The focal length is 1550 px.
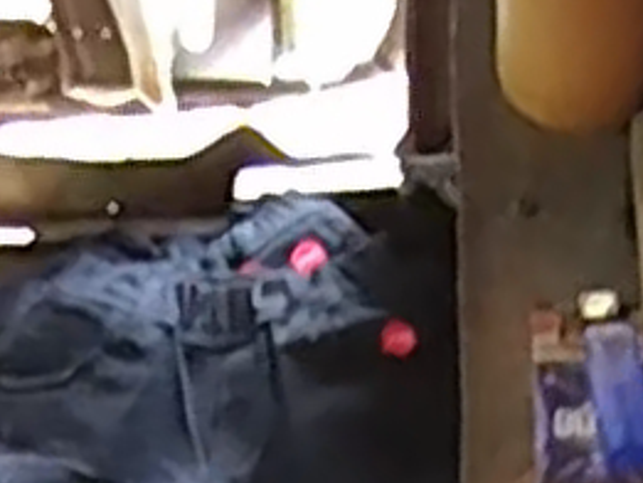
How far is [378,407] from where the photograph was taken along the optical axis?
1045 millimetres

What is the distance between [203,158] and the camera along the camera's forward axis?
1.292m

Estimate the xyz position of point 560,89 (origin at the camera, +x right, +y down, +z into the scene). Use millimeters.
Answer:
(118, -75, 757)

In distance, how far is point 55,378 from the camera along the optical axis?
1.110 metres

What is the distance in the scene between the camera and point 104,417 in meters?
1.097

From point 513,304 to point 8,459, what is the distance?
1.651ft

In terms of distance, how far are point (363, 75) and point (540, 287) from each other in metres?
0.556

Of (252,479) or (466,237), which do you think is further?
(252,479)

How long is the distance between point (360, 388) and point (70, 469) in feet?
0.690

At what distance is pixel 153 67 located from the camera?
3.784 feet

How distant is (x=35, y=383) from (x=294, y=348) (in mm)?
187

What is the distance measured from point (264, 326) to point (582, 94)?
392 mm

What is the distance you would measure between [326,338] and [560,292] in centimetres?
37.1

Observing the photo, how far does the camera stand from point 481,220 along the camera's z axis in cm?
75.2

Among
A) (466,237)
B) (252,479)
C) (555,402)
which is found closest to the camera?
(555,402)

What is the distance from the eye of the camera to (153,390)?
110.6 centimetres

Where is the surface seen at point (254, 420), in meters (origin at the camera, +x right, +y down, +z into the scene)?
(-0.045, 0.123, 1.072)

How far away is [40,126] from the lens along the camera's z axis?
1.318m

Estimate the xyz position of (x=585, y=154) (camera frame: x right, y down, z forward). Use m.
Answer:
(0.132, -0.044, 0.767)

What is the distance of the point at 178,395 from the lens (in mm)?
1107

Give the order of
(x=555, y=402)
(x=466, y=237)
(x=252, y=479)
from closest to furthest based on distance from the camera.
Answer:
(x=555, y=402), (x=466, y=237), (x=252, y=479)
